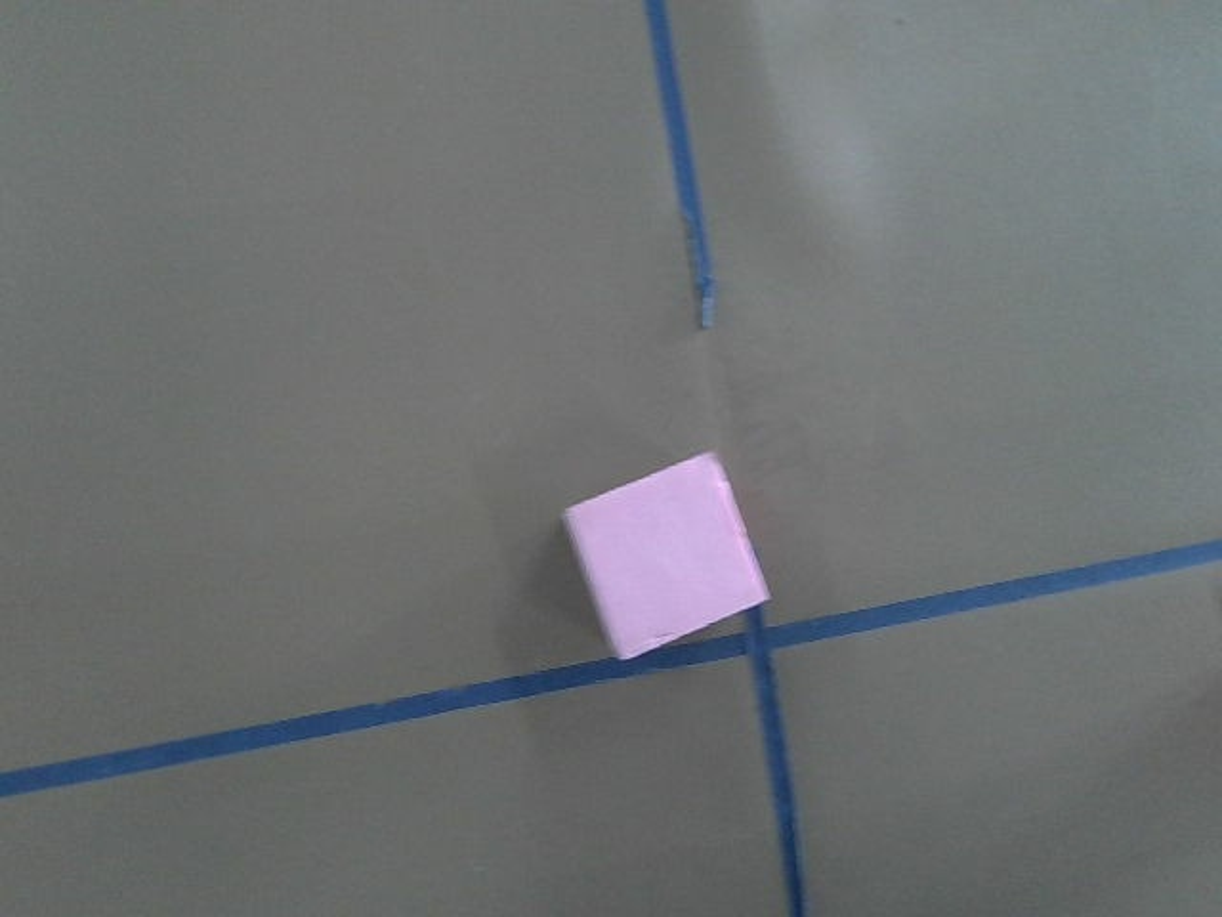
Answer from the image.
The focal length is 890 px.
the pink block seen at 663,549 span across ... 63mm
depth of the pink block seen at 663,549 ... 336mm
